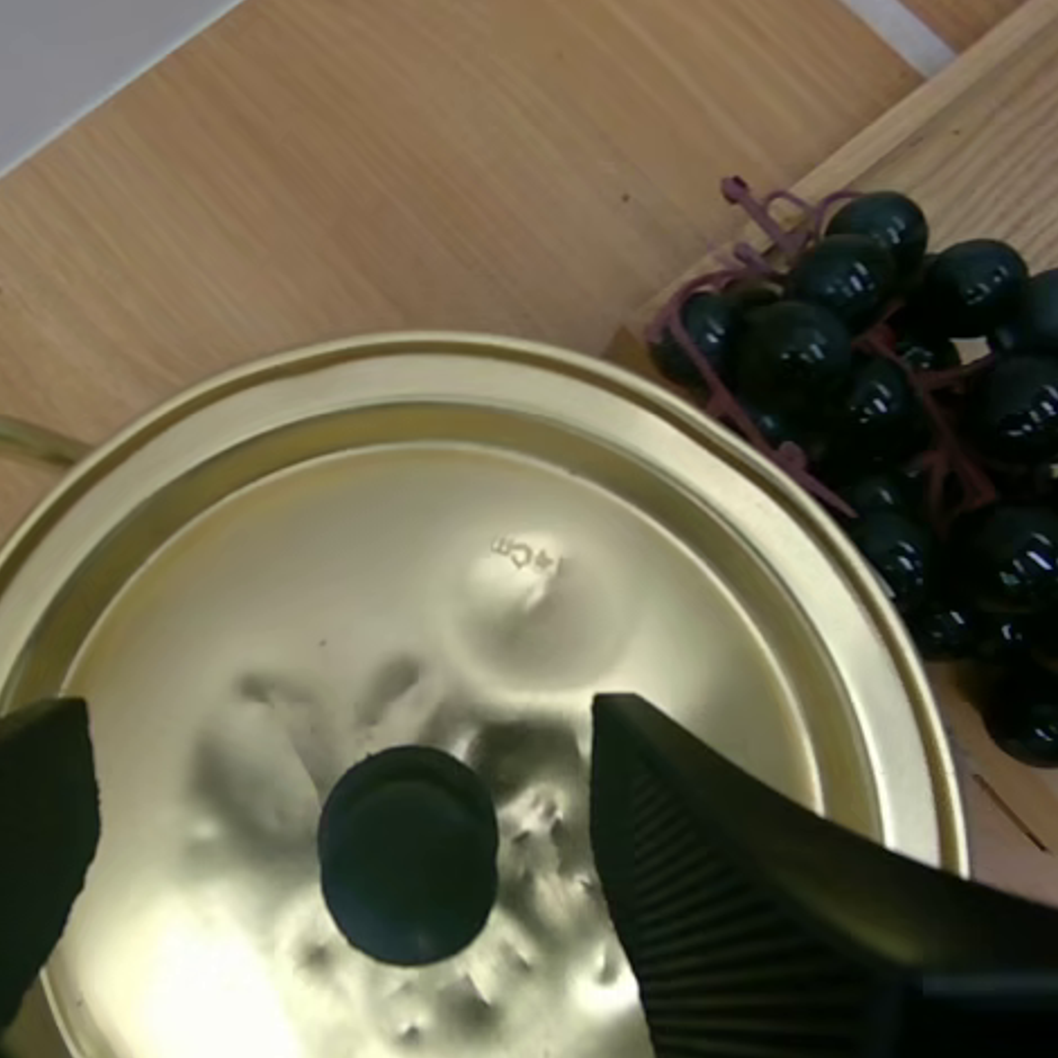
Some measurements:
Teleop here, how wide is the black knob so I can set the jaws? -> To grasp the black knob, the gripper must open about 0.024m.
